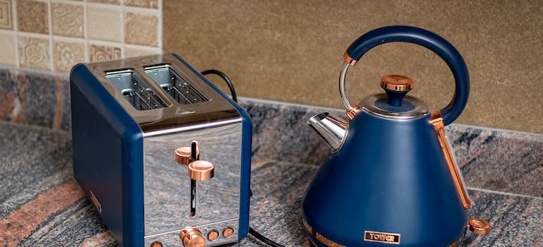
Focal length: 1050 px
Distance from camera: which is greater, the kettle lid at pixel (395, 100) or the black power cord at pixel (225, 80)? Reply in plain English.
the black power cord
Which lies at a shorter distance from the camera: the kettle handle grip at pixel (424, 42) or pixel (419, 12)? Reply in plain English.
The kettle handle grip at pixel (424, 42) is in front.
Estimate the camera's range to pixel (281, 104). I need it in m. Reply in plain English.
1.59 m, roughly.
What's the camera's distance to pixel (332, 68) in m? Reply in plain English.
1.56 m from the camera.
